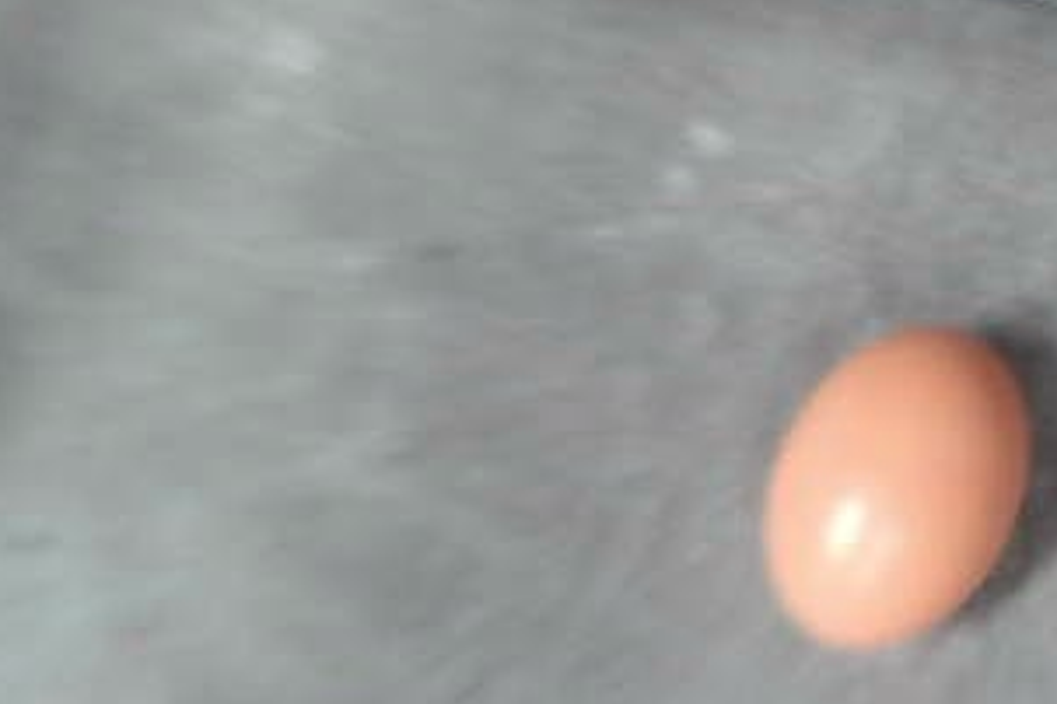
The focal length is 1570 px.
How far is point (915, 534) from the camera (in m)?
0.264
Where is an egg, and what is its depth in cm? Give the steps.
Location: (904, 464)
Edges: (897, 334), (897, 639)
Apparent size = 639 − 334 = 305 px
True size ≈ 5.4 cm
Distance = focal length × true size ÷ apparent size = 1570 × 5.4 ÷ 305 = 27.8 cm
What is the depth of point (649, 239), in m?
0.344
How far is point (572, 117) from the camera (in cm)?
36.4
